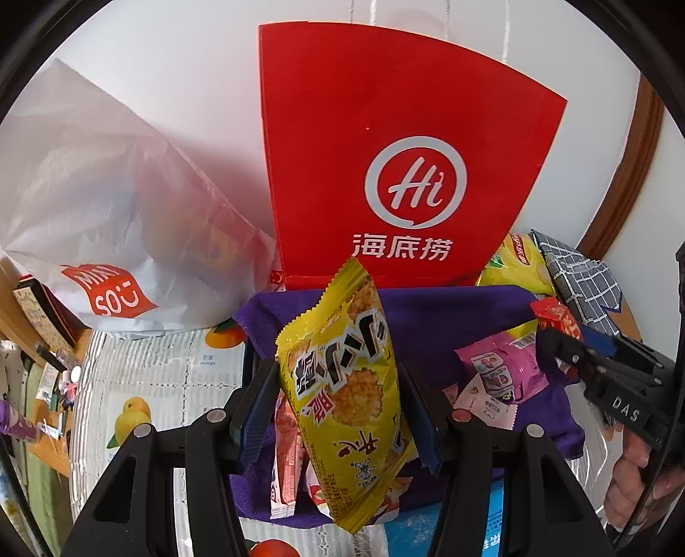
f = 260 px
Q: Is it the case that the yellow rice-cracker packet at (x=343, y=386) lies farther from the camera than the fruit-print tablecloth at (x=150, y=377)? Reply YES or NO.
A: NO
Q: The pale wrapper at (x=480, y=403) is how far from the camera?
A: 18.6 centimeters
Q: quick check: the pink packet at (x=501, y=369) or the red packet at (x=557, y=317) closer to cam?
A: The red packet
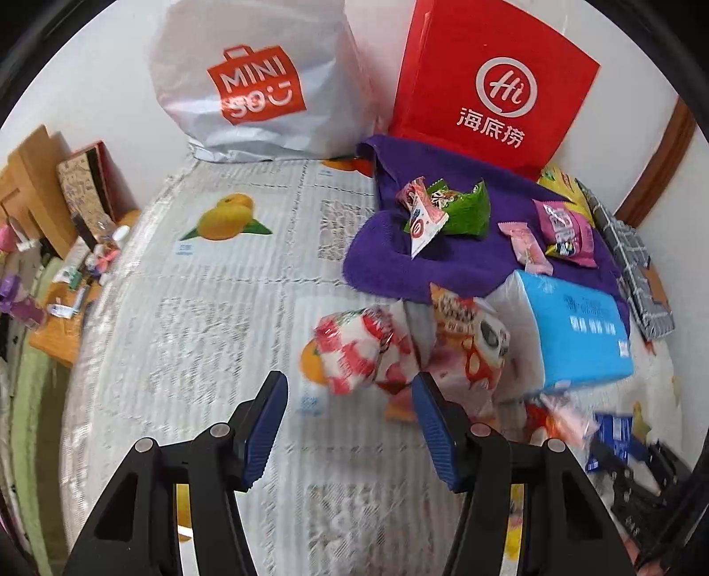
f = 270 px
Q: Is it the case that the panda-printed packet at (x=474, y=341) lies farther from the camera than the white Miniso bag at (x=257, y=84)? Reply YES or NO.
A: NO
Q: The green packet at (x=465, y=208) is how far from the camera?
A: 21.4 centimeters
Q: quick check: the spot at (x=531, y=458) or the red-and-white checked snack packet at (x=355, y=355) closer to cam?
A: The spot at (x=531, y=458)
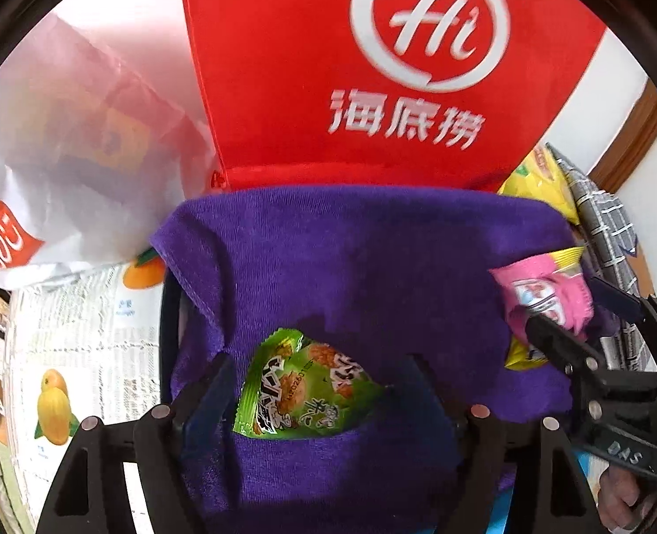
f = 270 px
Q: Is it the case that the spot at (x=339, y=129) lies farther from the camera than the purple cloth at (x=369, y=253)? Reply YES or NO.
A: NO
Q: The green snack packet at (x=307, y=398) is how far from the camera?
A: 10.4 centimeters
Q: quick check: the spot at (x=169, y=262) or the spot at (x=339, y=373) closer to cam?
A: The spot at (x=339, y=373)
